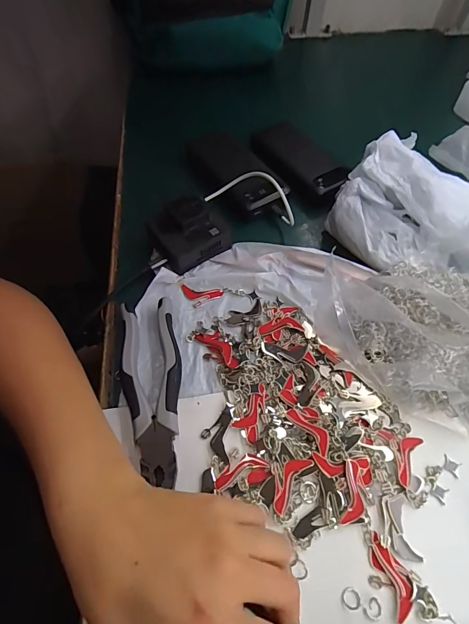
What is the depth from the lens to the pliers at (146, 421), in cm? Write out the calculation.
Opposite edges: (161, 298), (155, 486)
Actual span across the line of sight ≈ 17.2 cm
Span in the image = √((161 - 155)² + (486 - 298)²) = 188 px
Focal length ≈ 350 px
Distance from the camera = focal length · actual span / span in the image = 350 · 17.2 / 188 = 32.0 cm
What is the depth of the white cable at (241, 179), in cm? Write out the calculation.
Opposite edges: (204, 198), (294, 224)
Actual span across the line of sight ≈ 11.0 cm
Span in the image = √((294 - 204)² + (224 - 198)²) = 94 px
Distance from the camera = focal length · actual span / span in the image = 350 · 11.0 / 94 = 41.0 cm
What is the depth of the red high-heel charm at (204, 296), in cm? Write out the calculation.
Opposite edges: (180, 286), (224, 293)
Actual span across the line of sight ≈ 4.8 cm
Span in the image = √((224 - 180)² + (293 - 286)²) = 45 px
Distance from the camera = focal length · actual span / span in the image = 350 · 4.8 / 45 = 37.3 cm
